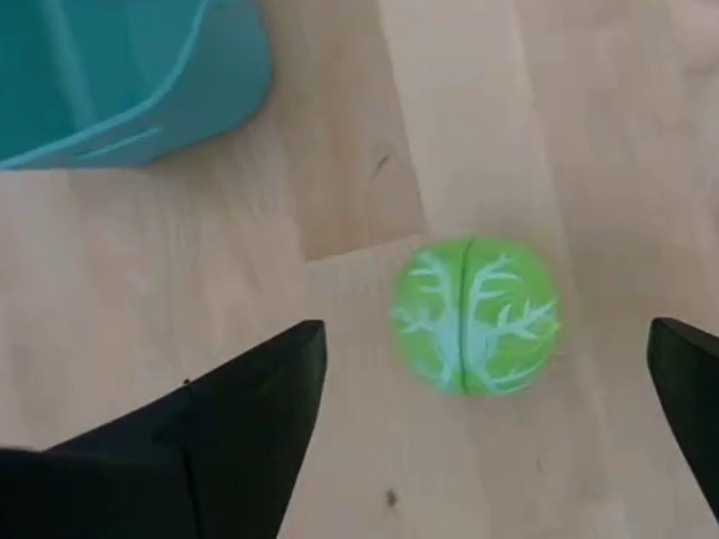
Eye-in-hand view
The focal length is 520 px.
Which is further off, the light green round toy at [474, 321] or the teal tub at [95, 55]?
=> the teal tub
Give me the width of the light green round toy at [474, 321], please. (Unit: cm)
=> approximately 4.9 cm
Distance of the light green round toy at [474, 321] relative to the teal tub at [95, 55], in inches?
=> approximately 7.5 in
